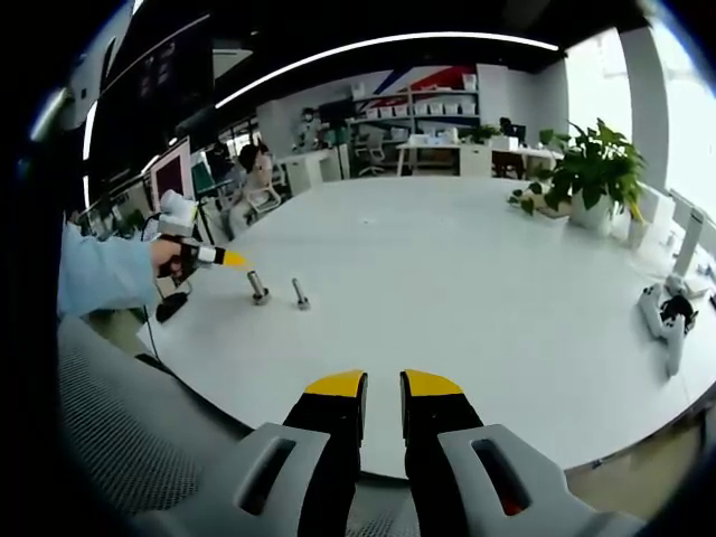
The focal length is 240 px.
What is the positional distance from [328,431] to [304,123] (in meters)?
5.75

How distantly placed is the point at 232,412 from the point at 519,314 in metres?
0.45

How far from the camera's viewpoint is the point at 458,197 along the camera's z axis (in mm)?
811

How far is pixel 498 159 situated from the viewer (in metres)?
3.12

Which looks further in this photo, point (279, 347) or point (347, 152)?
point (347, 152)

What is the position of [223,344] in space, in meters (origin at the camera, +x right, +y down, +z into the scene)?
(-0.271, 0.139, 0.337)

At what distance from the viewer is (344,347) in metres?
0.32

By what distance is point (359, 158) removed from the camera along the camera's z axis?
499.5 centimetres

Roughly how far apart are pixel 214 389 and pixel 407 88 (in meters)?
6.11

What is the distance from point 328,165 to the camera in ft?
13.07

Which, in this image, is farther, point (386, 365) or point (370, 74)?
point (370, 74)

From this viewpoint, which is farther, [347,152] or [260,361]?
[347,152]

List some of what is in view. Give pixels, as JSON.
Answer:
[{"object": "potted plant", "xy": [591, 168]}]

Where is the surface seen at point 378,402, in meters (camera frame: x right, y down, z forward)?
(0.003, 0.161, 0.245)

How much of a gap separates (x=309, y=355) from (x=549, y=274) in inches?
18.49

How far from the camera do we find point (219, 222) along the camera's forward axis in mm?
2006

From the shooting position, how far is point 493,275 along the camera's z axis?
411 millimetres

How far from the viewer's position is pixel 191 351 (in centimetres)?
31.9
